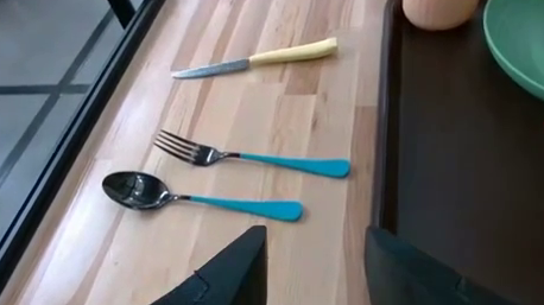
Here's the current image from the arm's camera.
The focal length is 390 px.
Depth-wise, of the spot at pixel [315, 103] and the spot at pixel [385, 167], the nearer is the spot at pixel [385, 167].
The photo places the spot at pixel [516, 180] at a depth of 12.3 in.
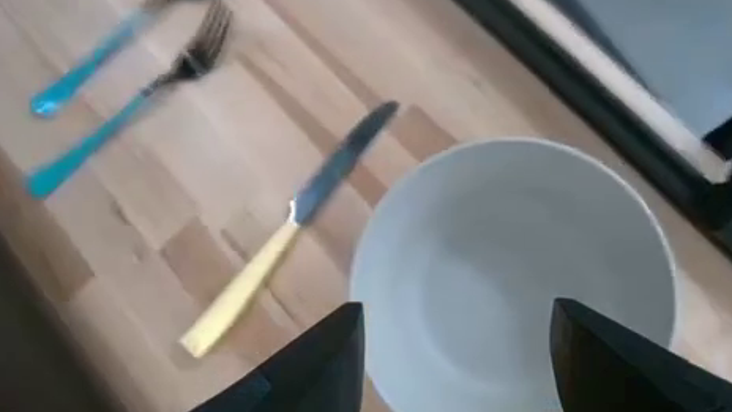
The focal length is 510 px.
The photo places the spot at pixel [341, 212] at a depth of 13.4 in.
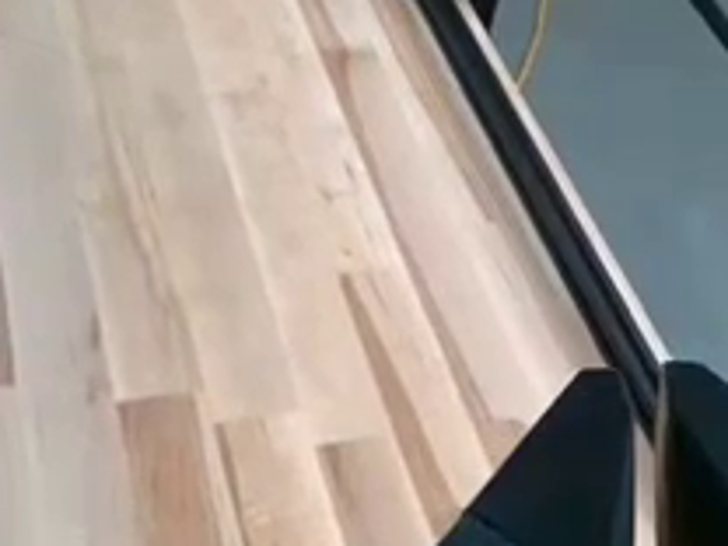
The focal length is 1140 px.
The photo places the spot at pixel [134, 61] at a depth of 29.8 in.
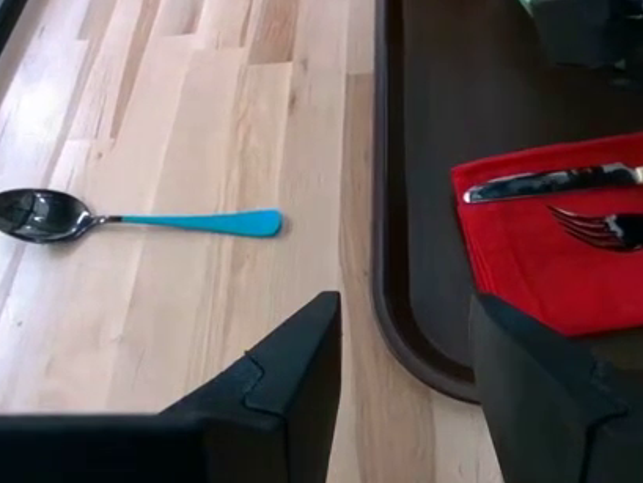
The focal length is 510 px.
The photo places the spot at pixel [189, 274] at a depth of 13.1 in.
